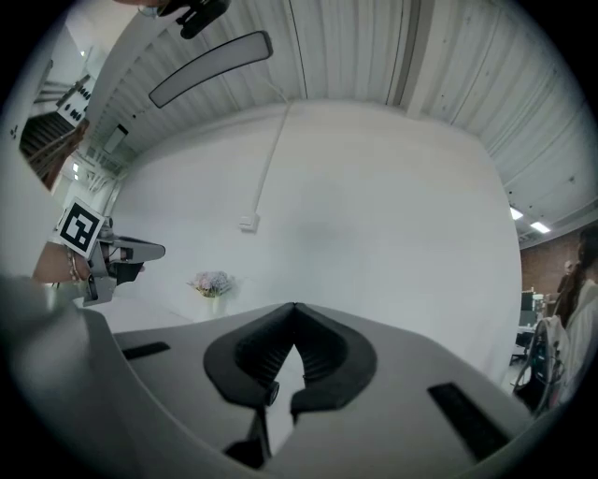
How far into the scene is the spot at (354,193), counting from the camera? I need it in mm. 674 millimeters
Would the spot at (329,277) be farther from the viewpoint than the spot at (300,224)? No
Is the spot at (206,196) more remote from the camera than the spot at (416,257)? Yes
Estimate the distance from the camera to the spot at (322,216). I need it in mm. 661 millimeters
how far away is the spot at (194,231) from the camera in this shot
I need it in mm. 757 millimeters
